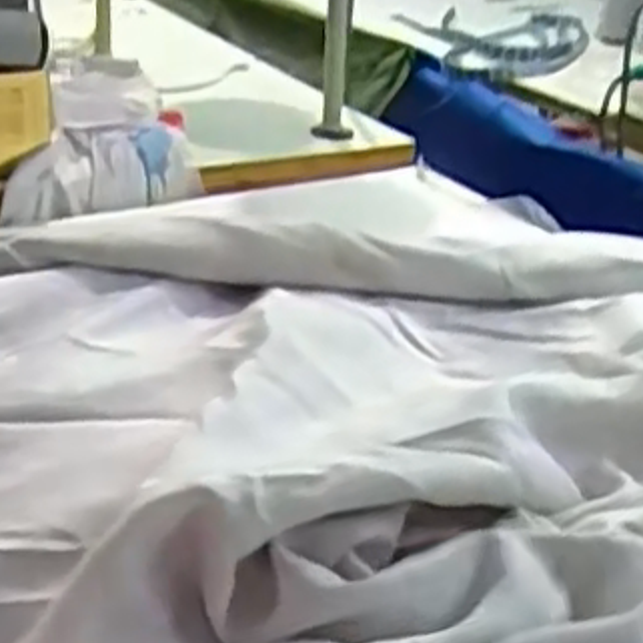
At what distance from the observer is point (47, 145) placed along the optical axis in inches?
34.64

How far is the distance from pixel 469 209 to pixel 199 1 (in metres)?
0.91

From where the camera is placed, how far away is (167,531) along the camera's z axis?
0.46 meters

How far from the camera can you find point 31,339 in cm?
65.5

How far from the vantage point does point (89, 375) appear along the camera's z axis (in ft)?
2.04

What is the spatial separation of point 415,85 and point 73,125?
0.59 meters

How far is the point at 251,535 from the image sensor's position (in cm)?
47.4

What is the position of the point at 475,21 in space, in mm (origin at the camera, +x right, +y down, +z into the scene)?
(205, -400, 1601)

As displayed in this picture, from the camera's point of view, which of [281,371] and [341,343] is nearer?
[281,371]

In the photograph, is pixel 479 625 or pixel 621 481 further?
pixel 621 481

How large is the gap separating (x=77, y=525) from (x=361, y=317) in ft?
0.73

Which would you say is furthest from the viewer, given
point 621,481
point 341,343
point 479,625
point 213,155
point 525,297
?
point 213,155

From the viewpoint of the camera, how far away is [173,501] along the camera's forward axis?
462 millimetres

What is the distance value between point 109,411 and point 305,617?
0.17 metres

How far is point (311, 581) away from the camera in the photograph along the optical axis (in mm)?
474

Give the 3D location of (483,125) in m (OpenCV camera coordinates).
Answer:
(0.182, -0.220, 1.351)

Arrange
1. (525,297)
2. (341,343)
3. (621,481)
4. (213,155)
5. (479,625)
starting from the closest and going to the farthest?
(479,625)
(621,481)
(341,343)
(525,297)
(213,155)

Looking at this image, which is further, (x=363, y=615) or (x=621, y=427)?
(x=621, y=427)

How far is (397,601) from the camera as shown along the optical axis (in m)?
0.47

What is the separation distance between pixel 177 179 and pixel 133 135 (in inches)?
1.95

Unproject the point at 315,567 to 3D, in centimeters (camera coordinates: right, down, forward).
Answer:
(-0.2, 9.5, 47.8)

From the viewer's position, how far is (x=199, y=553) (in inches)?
18.42

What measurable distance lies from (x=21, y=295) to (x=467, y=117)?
30.03 inches
